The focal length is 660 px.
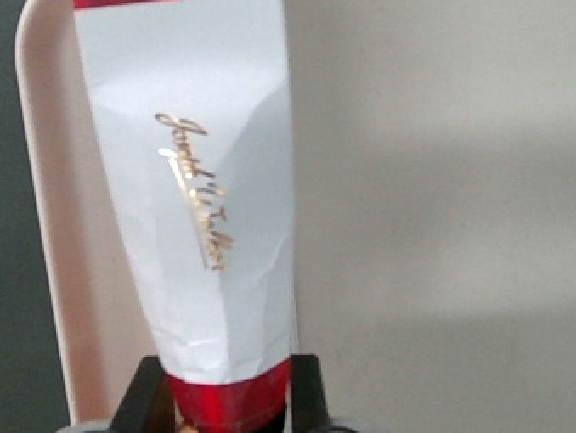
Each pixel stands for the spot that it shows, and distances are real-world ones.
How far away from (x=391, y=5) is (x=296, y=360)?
110mm

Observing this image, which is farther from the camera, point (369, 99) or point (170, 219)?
point (369, 99)

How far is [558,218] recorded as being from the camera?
0.212 metres

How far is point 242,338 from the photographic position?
12.8 centimetres

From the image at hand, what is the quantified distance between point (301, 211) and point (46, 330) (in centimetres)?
9.4

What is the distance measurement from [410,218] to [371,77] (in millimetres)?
46

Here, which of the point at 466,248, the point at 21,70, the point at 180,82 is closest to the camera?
the point at 180,82

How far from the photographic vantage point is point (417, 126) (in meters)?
0.205

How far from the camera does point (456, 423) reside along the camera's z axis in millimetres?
227

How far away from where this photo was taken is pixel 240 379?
5.12 inches

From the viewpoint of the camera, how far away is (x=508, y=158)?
0.208 m

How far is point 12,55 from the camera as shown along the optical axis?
0.654ft

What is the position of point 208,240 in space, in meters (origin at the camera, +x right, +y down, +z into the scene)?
(-0.015, 0.004, 0.122)

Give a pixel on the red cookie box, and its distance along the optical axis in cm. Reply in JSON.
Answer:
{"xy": [192, 179], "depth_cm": 11.8}

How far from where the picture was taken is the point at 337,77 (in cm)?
20.1

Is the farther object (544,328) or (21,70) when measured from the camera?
(544,328)

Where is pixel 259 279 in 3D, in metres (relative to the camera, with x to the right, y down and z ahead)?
(-0.006, 0.012, 0.127)

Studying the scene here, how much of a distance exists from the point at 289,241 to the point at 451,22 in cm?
10.6
